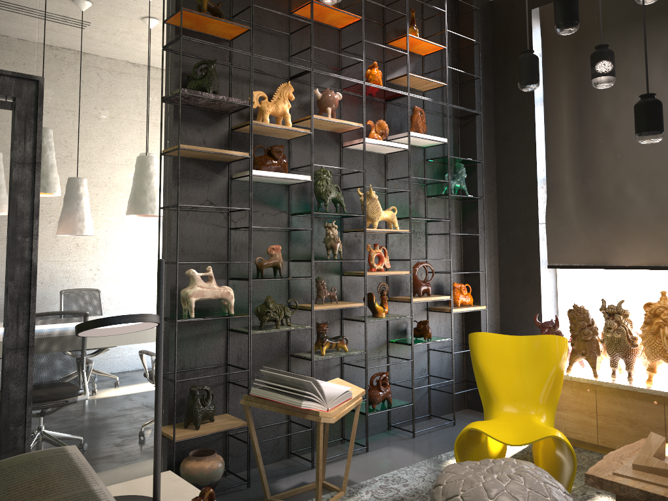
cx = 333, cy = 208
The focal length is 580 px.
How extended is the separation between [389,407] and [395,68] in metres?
2.82

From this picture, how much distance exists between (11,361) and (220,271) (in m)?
1.28

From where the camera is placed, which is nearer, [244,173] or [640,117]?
[640,117]

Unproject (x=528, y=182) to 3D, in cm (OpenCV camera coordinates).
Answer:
(179, -24, 532)

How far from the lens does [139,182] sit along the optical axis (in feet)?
11.7

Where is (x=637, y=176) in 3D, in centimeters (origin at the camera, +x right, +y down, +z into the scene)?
(240, -26, 457)

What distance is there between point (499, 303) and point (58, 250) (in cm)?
390

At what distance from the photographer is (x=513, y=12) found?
5.52 metres

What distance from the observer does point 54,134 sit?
10.7 feet

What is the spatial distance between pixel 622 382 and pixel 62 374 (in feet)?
11.9

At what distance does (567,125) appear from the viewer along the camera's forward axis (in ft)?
16.6

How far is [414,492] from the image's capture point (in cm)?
346

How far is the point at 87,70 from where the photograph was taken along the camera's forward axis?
3.42m

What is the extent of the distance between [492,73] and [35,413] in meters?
4.74

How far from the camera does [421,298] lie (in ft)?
15.3

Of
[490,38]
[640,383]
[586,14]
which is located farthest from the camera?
[490,38]

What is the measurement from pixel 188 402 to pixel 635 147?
3834 millimetres

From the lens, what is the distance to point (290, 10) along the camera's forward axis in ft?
14.2

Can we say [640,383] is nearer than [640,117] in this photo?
No

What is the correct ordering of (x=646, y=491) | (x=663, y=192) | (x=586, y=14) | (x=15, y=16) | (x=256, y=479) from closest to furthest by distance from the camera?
(x=646, y=491) < (x=15, y=16) < (x=256, y=479) < (x=663, y=192) < (x=586, y=14)

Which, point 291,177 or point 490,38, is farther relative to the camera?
point 490,38

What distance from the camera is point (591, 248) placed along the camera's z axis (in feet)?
15.9

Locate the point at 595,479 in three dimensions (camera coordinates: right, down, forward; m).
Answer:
(1.32, 1.37, 2.91)
